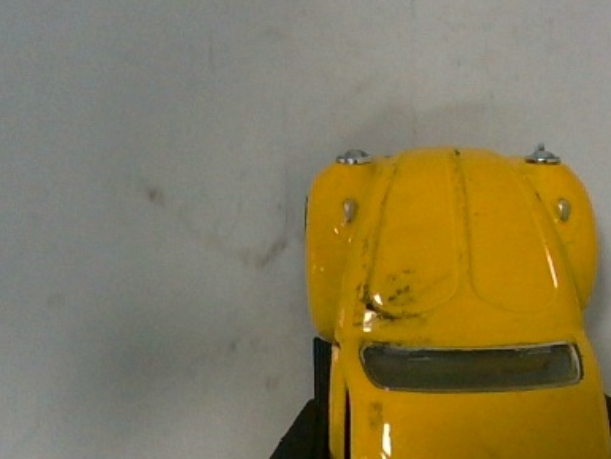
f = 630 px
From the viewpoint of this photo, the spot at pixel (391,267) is 0.086 meters away.
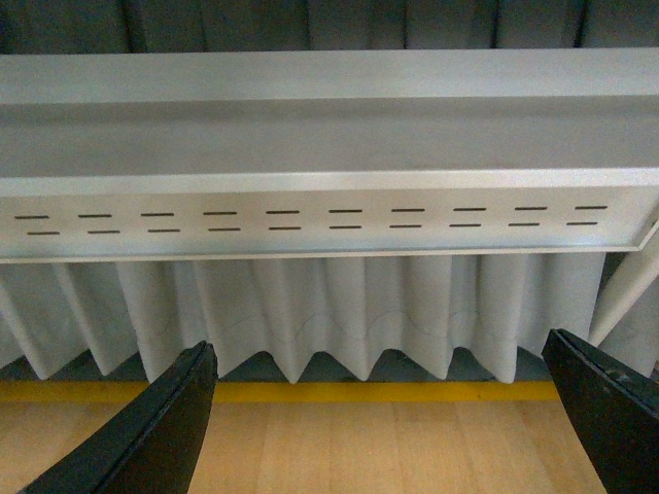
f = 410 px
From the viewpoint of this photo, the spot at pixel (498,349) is 0.746 meters away.
